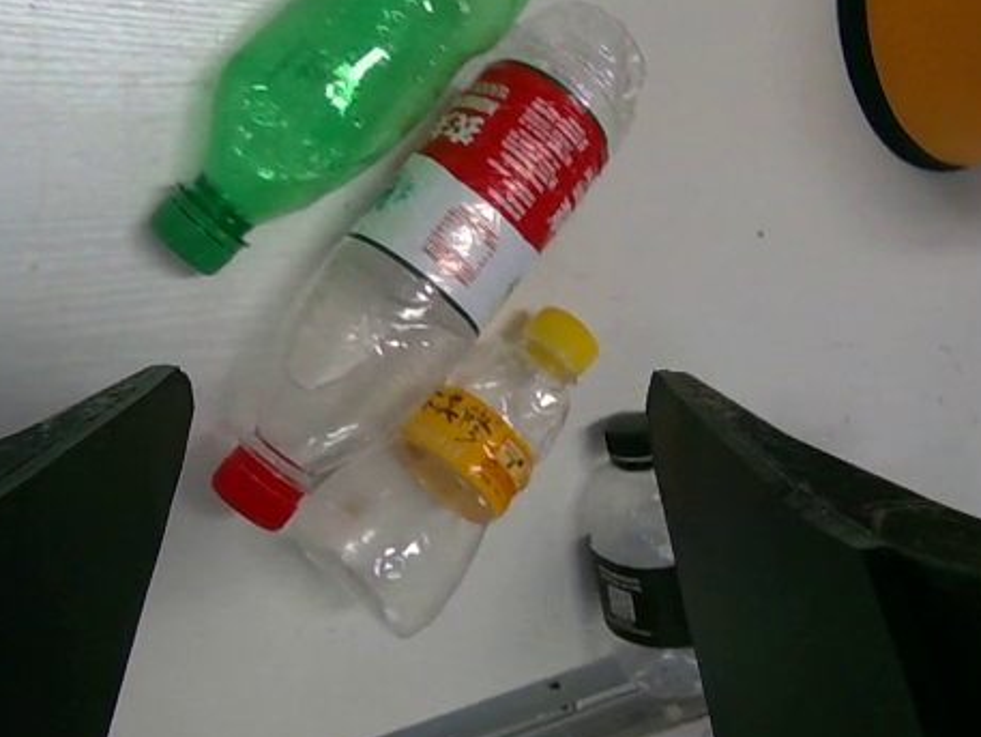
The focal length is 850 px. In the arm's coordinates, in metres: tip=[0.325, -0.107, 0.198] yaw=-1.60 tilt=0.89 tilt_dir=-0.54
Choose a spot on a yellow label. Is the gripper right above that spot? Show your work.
Yellow label: at (454, 426)
Going straight down, the gripper lands at: (172, 279)
Error right in the picture ≈ 0.094 m
Error up in the picture ≈ -0.058 m
Picture right, in the arm's axes = (cos(yaw), sin(yaw)) = (cos(-1.60), sin(-1.60)) = (-0.029, -1.000)
Picture up, in the arm's axes = (-sin(yaw), cos(yaw)) = (1.000, -0.029)
Move = error right * picture right + error up * picture up = 0.094 * (-0.029, -1.000) + (-0.058) * (1.000, -0.029) = (-0.061, -0.092) m
Goal = tip + move = (0.325, -0.107) + (-0.061, -0.092) = (0.264, -0.199) m
Distance to move = sqrt((-0.061)^2 + (-0.092)^2) = 0.110 m
Lined up (within 0.02 m)? 0.110 >= 0.02, so no
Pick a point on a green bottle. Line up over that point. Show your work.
Green bottle: at (363, 50)
Going straight down, the gripper lands at: (172, 279)
Error right in the picture ≈ 0.053 m
Error up in the picture ≈ 0.078 m
Picture right, in the arm's axes = (cos(yaw), sin(yaw)) = (cos(-1.60), sin(-1.60)) = (-0.029, -1.000)
Picture up, in the arm's axes = (-sin(yaw), cos(yaw)) = (1.000, -0.029)
Move = error right * picture right + error up * picture up = 0.053 * (-0.029, -1.000) + 0.078 * (1.000, -0.029) = (0.076, -0.055) m
Goal = tip + move = (0.325, -0.107) + (0.076, -0.055) = (0.401, -0.162) m
Distance to move = sqrt(0.076^2 + (-0.055)^2) = 0.094 m
Lined up already (within 0.02 m)? 0.094 >= 0.02, so no
